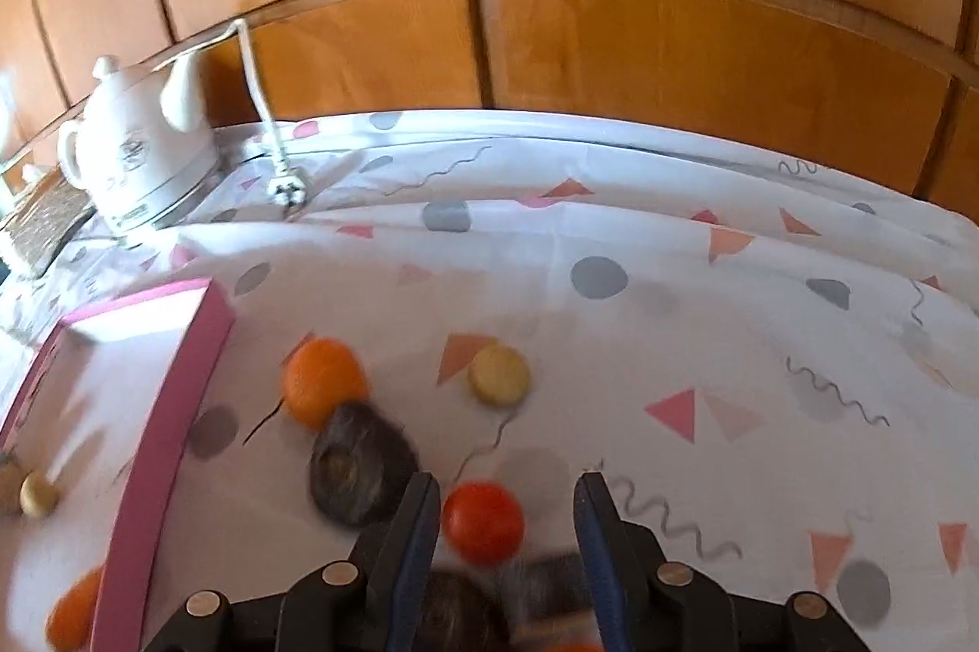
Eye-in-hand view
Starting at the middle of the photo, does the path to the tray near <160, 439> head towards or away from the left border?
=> towards
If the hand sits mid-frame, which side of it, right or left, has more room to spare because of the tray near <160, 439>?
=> right
